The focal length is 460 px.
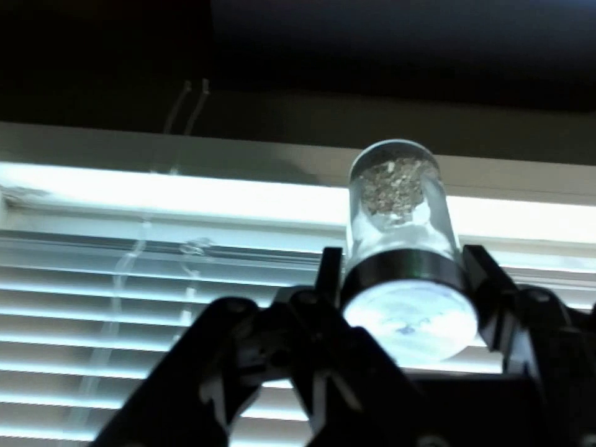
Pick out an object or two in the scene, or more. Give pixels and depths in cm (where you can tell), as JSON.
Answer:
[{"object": "bottle", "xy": [402, 230], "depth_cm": 15.3}, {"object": "cords", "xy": [199, 108]}]

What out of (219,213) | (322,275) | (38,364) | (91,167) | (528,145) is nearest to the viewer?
(322,275)

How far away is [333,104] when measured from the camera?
21.98 inches

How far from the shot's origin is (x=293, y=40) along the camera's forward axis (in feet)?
1.70

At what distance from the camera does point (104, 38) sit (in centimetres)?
60.9

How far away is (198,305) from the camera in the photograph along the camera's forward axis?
410 millimetres

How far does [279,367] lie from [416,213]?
0.07 meters

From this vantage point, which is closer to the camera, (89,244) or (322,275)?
(322,275)

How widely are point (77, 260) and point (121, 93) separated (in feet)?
0.70

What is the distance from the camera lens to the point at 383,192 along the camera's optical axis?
17.0 centimetres

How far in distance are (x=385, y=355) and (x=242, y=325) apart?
0.04 m

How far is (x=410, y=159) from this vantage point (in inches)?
7.24

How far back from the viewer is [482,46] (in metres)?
0.51

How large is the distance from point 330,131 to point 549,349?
0.46 meters

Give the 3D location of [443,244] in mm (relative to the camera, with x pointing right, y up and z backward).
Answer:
(48, -7, -150)

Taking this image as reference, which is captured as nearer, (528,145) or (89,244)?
(89,244)

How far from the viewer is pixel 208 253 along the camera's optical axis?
0.44m

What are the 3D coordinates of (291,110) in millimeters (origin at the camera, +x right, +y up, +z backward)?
(-8, 137, -550)
